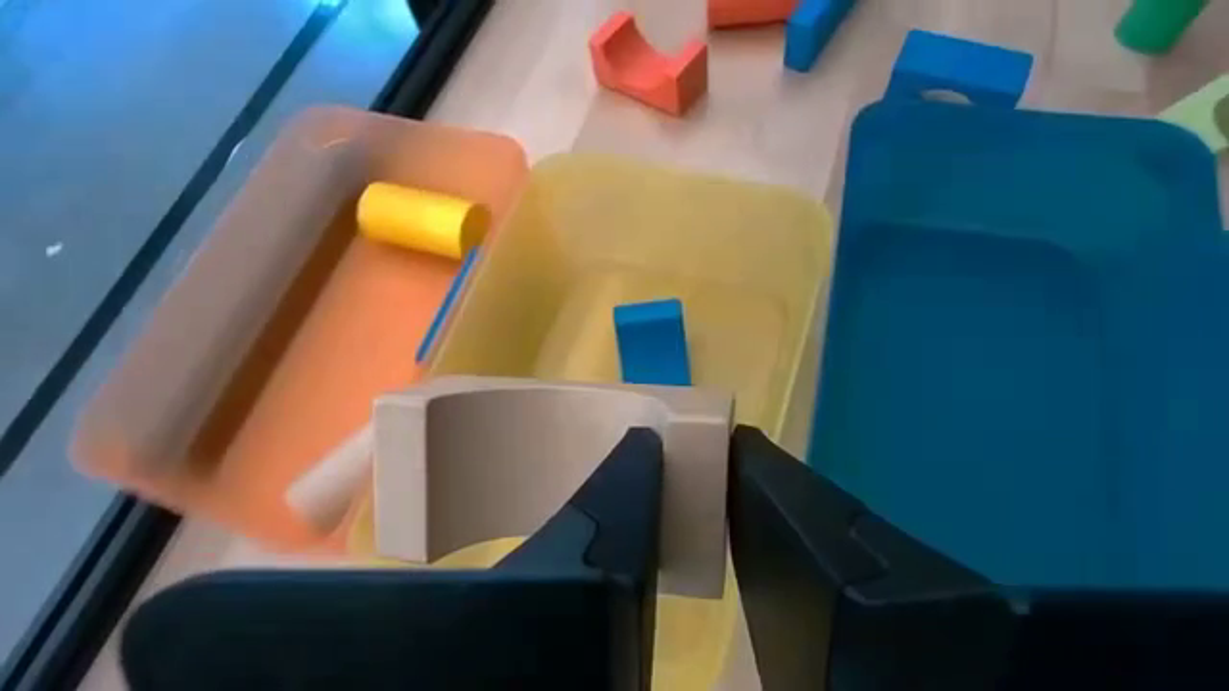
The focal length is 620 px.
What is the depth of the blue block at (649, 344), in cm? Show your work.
Actual size ≈ 3.0 cm
Endpoints: (616, 348), (687, 340)
Size in pixels = √((687 - 616)² + (348 - 340)²) = 71 px
Depth = focal length · actual size / size in pixels = 620 · 3.0 / 71 = 26.2 cm
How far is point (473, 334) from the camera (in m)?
0.243
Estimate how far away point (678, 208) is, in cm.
26.4
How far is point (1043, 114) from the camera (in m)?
0.237
